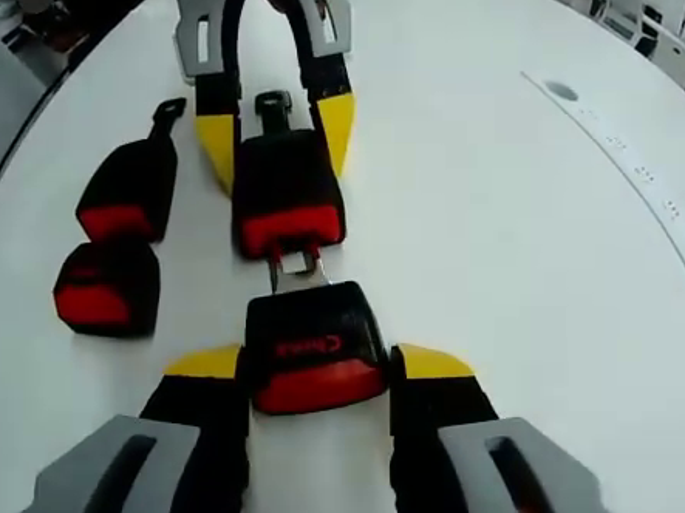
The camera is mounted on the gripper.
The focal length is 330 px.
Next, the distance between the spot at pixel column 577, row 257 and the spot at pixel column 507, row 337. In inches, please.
2.9 in
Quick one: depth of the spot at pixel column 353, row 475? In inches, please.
4.2 in
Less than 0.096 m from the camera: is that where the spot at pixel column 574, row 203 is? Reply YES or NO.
NO
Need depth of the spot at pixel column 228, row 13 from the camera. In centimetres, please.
13.0 cm
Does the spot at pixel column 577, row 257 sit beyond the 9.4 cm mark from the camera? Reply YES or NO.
YES
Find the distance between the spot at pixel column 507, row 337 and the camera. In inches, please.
5.3 in
